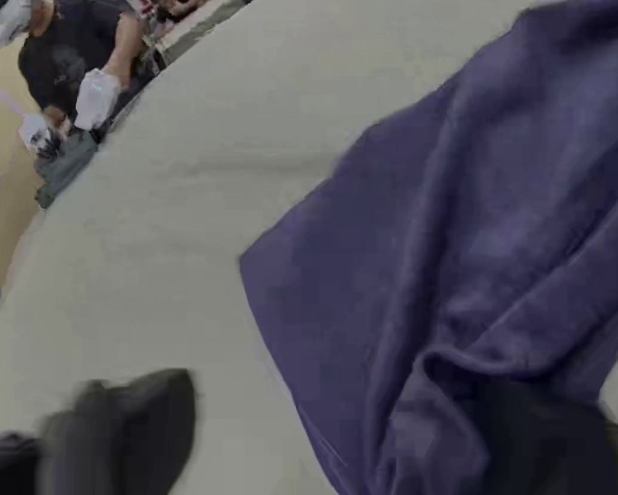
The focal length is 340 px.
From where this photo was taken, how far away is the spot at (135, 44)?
91.6 centimetres.

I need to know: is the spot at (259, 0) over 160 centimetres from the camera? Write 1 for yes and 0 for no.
0

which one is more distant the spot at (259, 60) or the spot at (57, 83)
The spot at (57, 83).

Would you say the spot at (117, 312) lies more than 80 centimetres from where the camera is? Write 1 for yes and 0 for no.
0

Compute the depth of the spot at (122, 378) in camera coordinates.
26.1 centimetres.

